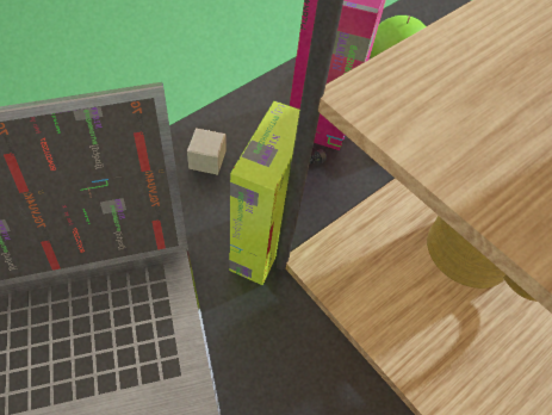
**How far does the camera sit from the cube near [206, 150]? Measure in millimeters. Reply in plain English.**
571 mm from the camera.

**What's the depth of the laptop near [6, 314] in this frame? Measure in millimeters. Reply in plain English.**
About 477 mm from the camera.

**If I'm looking through this camera, how far away is the box near [261, 193]? Measure in millimeters. Reply in plain English.**
Maybe 397 mm.

**how far away is point [190, 37] from the camera in this shot
Measure in millimeters. Reply in plain English.**
Maybe 2085 mm.

**For this image, determine the depth of point [95, 239]. Measure in millimeters. Reply in plain English.**
484 mm, roughly.

**what depth is point [45, 256] at
Measure in millimeters. Reply in plain English.**
It's about 481 mm away.

**Say the depth of point [233, 372]. Measure in millimeters. Reply in plain English.**
Its depth is about 481 mm.

